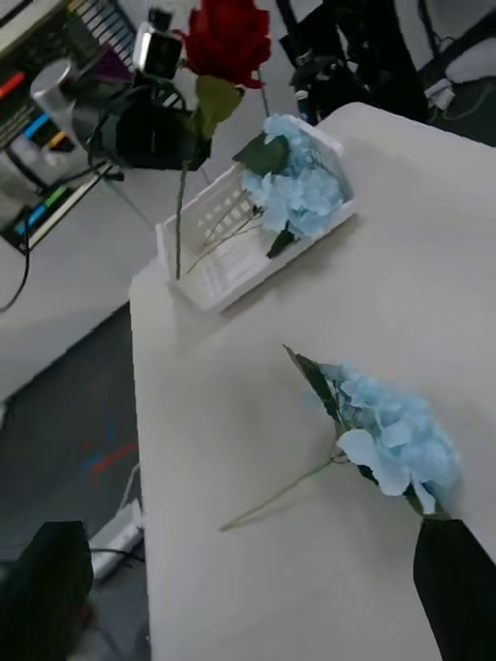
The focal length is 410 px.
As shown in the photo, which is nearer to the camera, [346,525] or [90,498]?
[346,525]

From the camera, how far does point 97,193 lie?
2.225 m

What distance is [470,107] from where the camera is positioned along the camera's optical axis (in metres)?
1.889

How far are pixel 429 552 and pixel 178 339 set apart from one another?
2.399 feet

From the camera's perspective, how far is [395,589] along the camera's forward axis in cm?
36.0

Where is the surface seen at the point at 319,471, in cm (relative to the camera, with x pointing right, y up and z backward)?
(8.9, -16.2, -46.9)

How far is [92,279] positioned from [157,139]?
2.214 m

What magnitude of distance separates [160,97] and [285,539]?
500 millimetres

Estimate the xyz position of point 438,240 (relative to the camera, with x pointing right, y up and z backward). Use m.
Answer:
(0.275, 0.129, -0.566)

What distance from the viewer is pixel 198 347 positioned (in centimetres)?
74.8

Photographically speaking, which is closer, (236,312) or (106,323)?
(236,312)

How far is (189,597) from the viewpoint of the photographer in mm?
472

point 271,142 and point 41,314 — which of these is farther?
point 41,314

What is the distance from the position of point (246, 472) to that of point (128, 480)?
139.1 cm

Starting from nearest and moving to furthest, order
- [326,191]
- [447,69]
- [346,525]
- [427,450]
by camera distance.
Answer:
[427,450]
[346,525]
[326,191]
[447,69]

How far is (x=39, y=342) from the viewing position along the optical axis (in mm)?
2628

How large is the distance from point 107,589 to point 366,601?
150.0 centimetres

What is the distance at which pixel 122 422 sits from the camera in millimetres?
2009

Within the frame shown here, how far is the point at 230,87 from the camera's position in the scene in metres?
0.441

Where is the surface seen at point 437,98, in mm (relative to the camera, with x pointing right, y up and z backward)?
(988, 1184, -2035)

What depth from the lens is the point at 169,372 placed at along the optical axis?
29.84 inches

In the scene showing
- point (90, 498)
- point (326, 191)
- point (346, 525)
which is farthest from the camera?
point (90, 498)

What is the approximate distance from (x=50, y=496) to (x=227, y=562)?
187.4 cm
